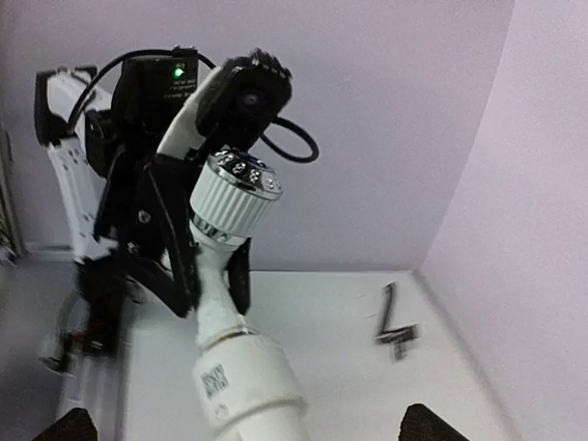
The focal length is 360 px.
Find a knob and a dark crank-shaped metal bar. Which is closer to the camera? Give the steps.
Knob: pixel (234, 192), depth ≈ 14.5 cm
Dark crank-shaped metal bar: pixel (397, 335), depth ≈ 66.1 cm
Comparison: 14.5 < 66.1
Answer: knob
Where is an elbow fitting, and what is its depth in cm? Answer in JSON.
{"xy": [246, 405], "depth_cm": 10.2}
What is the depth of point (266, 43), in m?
0.56
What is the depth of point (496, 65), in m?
0.61
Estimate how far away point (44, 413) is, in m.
0.46
